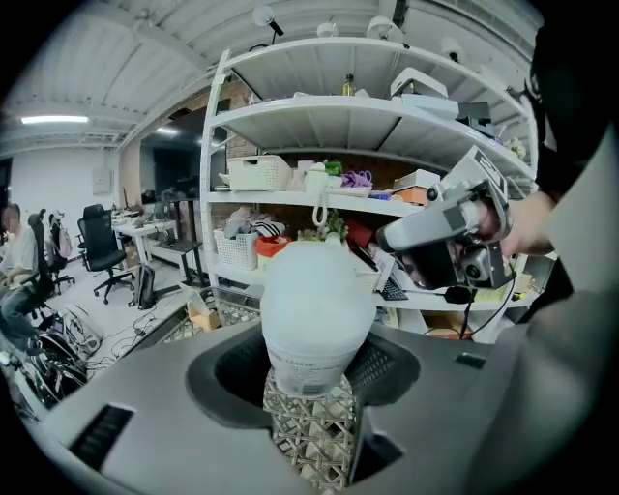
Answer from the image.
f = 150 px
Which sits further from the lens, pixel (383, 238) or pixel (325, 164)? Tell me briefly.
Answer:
My answer is pixel (325, 164).
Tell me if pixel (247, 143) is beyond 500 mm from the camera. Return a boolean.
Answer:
True
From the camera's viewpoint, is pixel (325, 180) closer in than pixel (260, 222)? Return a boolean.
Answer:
True
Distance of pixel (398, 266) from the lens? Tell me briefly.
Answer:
That's 740 mm.
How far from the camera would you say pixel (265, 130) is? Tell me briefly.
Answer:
Somewhere near 721 mm.
